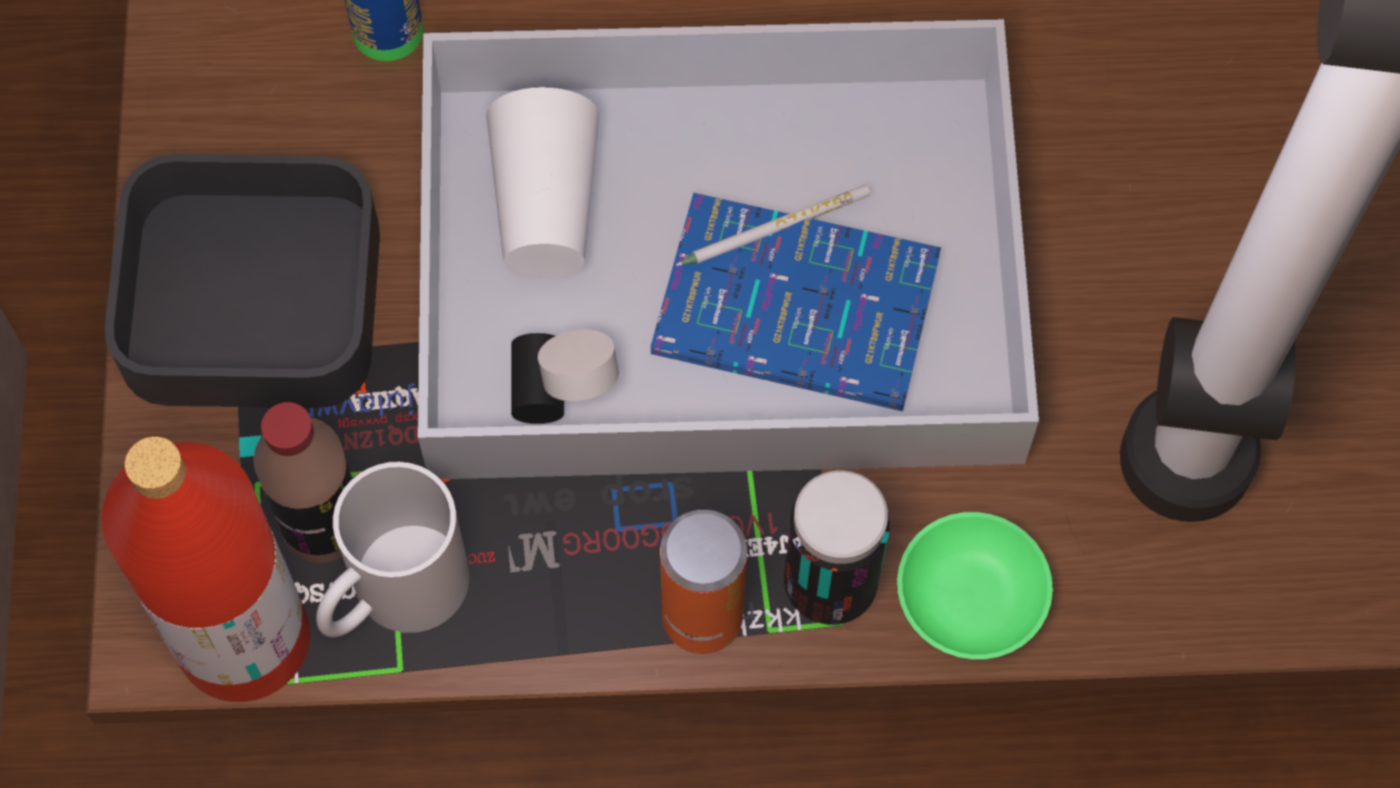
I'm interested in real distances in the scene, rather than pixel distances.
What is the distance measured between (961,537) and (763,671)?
0.520 ft

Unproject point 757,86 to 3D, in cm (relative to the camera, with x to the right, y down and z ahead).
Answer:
(4.1, -21.9, 186.5)

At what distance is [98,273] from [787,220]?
0.974 metres

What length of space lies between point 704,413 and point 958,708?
0.699m

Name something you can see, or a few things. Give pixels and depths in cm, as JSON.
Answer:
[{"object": "cylinder", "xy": [578, 365], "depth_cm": 170.4}, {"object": "jar", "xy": [836, 547], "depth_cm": 159.1}]

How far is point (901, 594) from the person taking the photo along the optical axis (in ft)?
5.550

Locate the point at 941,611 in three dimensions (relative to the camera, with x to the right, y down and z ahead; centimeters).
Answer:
(15.8, 14.2, 171.2)

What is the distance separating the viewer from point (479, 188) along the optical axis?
183.2cm

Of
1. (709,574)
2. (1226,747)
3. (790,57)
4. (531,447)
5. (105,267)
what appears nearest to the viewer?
(709,574)

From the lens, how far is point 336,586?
1618 mm

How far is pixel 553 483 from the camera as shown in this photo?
174.9cm

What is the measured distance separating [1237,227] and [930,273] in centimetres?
22.3

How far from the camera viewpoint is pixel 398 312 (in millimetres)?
1799

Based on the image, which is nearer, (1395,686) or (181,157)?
(181,157)

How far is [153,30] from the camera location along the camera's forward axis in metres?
1.886

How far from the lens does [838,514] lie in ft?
5.248

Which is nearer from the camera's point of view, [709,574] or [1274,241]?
[1274,241]

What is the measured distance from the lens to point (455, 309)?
1795 mm
